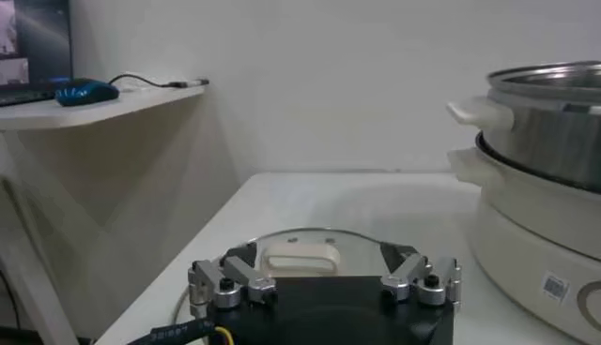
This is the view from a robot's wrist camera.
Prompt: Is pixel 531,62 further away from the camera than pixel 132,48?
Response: No

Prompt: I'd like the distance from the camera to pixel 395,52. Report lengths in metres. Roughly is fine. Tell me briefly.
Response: 0.59 m, roughly.

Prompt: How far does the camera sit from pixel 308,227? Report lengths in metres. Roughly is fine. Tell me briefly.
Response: I'd estimate 0.49 m.

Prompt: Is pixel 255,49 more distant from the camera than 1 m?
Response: No

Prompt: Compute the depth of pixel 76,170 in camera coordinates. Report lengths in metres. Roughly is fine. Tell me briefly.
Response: 0.85 m or so.

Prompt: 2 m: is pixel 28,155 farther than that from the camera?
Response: No

